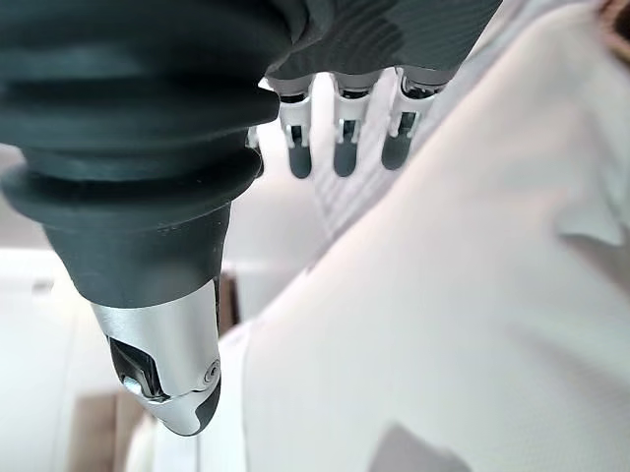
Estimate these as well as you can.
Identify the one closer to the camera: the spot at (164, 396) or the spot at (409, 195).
spot at (164, 396)
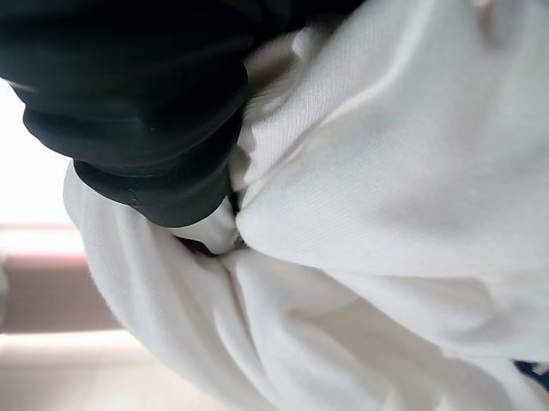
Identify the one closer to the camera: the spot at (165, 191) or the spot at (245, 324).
spot at (165, 191)
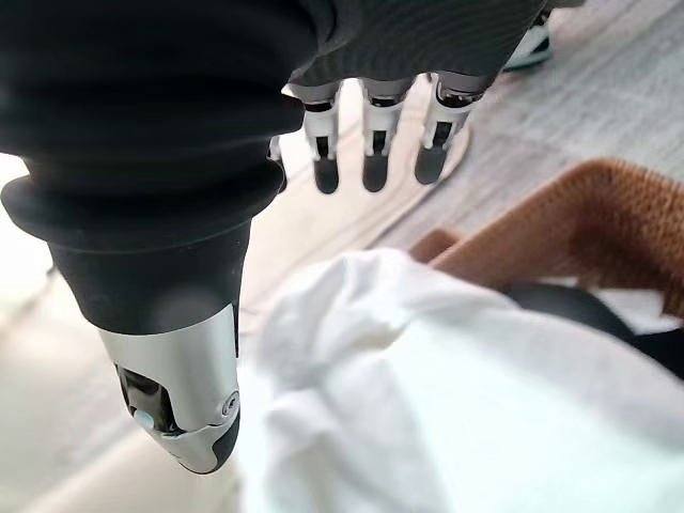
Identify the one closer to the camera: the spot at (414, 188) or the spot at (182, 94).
spot at (182, 94)
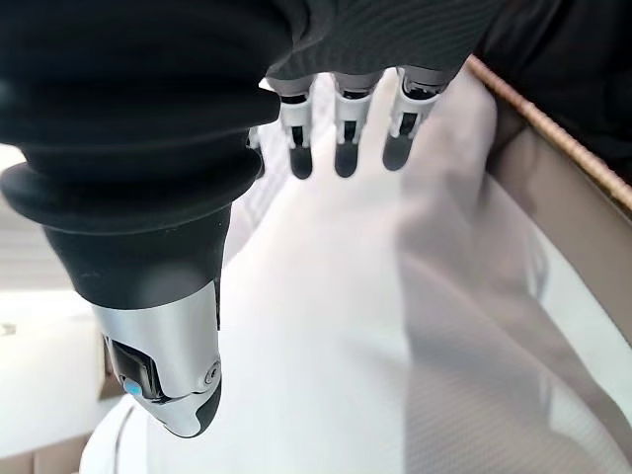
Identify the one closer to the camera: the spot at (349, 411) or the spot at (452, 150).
spot at (349, 411)
